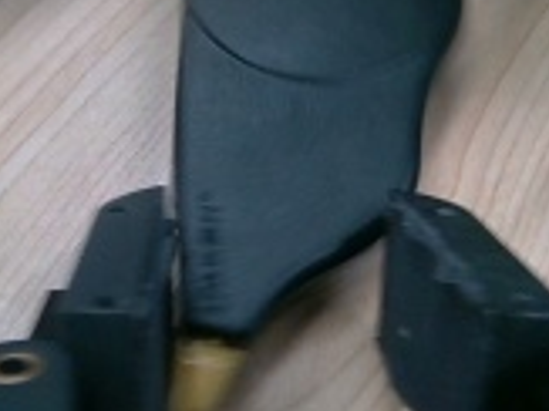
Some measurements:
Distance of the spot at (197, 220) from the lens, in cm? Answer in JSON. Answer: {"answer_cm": 10.0}
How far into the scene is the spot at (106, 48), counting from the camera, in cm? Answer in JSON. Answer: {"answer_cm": 13.8}
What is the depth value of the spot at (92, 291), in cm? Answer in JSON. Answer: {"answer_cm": 7.2}
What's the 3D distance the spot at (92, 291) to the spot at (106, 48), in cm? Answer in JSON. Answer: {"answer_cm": 7.7}
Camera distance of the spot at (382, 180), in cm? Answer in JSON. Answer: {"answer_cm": 10.9}
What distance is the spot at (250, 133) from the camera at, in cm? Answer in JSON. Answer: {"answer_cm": 11.2}
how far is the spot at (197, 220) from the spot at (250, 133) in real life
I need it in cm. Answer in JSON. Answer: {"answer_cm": 1.9}
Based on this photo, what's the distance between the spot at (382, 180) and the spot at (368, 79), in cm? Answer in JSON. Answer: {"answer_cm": 1.8}
